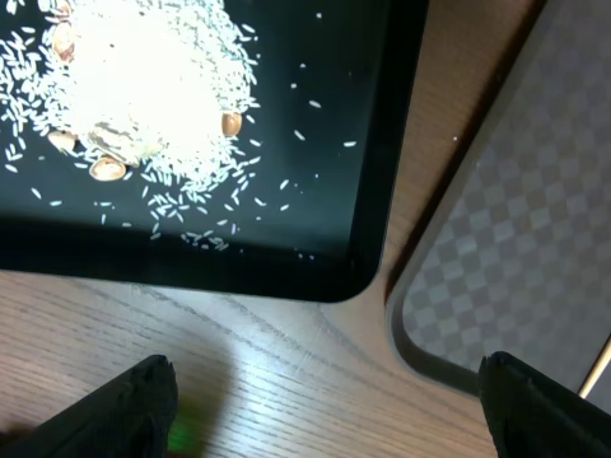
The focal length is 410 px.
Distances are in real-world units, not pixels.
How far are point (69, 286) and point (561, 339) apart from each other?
32.0 centimetres

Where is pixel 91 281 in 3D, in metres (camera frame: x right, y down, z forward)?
(-0.127, 0.031, 0.251)

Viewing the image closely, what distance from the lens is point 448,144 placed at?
24.2cm

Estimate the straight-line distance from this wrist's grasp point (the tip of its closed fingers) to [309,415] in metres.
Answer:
0.208

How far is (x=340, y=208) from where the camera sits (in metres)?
0.245

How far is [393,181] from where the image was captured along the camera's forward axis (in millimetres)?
211

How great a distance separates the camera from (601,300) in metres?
0.269

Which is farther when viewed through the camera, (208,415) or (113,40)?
(208,415)

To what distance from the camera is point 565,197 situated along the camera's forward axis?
25.1cm

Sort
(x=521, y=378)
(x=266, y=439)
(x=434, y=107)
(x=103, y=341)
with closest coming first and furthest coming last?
(x=521, y=378), (x=434, y=107), (x=103, y=341), (x=266, y=439)

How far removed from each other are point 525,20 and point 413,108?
8.0 centimetres

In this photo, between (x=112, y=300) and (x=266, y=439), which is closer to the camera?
(x=112, y=300)

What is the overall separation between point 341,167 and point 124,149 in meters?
0.120

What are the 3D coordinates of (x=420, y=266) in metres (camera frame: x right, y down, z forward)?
(0.072, 0.024, 0.256)

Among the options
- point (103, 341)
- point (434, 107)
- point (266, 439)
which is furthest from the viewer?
point (266, 439)

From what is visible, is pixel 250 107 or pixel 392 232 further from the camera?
pixel 392 232

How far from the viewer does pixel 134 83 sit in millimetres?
221

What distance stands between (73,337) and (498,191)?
0.905ft

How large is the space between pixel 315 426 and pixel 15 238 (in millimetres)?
218

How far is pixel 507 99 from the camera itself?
0.772 ft

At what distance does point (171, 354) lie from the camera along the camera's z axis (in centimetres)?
26.5

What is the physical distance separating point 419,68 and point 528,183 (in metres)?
0.098

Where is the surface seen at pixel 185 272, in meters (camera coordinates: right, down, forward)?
(-0.067, 0.024, 0.234)

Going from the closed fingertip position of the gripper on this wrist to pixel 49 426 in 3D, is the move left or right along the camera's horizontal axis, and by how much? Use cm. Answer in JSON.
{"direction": "left", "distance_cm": 4.2}

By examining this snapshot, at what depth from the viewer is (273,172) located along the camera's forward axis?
0.780 ft

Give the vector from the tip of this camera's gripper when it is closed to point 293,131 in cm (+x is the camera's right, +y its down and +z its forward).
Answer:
(-1.0, -8.9, 13.8)

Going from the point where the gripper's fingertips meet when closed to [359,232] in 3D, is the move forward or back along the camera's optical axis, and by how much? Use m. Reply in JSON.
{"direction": "forward", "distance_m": 0.145}
